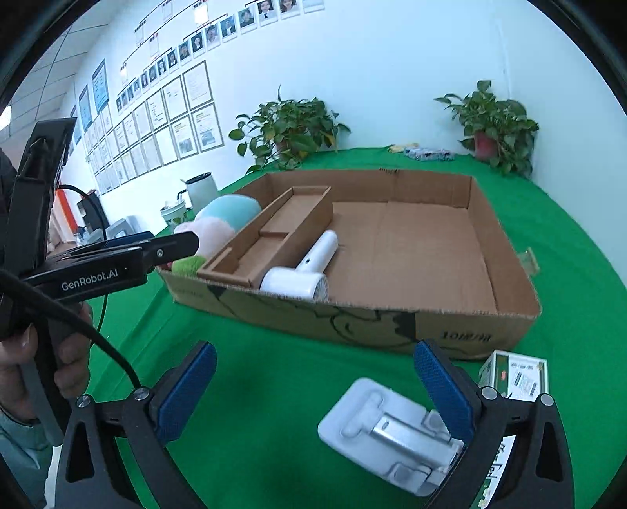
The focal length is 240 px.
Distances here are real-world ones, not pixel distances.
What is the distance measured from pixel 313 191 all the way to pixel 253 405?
37.1 cm

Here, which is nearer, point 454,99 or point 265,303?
point 265,303

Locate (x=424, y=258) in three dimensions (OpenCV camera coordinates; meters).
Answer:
(0.169, -0.018, 0.338)

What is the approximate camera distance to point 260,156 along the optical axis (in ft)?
3.406

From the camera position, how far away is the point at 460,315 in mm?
161

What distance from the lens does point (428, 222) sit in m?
0.419

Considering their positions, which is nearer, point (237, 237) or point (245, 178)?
point (237, 237)

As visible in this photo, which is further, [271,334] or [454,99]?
[454,99]

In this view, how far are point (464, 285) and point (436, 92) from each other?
3.868 ft

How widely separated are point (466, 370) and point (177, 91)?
7.672 ft

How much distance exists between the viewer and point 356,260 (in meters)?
0.364

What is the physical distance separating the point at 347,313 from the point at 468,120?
113.9 centimetres

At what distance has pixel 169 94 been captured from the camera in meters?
1.379

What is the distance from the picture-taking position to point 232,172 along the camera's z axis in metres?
1.679

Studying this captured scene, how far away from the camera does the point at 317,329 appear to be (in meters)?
0.239

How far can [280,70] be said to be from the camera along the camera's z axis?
1.066 meters

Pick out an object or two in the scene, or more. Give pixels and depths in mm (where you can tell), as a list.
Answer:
- small cardboard insert tray (281, 230): 353 mm
- white handheld fan (301, 274): 264 mm
- white folding stand (388, 430)
- shallow cardboard box (505, 250): 232 mm

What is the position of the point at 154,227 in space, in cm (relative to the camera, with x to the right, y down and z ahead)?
(-192.1, -51.9, 245.0)
